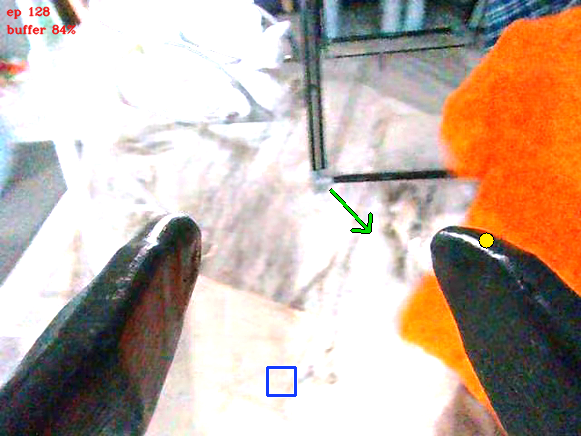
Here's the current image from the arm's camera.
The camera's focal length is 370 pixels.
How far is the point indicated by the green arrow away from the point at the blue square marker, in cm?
42 cm
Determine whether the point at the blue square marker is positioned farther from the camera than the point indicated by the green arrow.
no
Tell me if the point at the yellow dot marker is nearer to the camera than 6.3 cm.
no
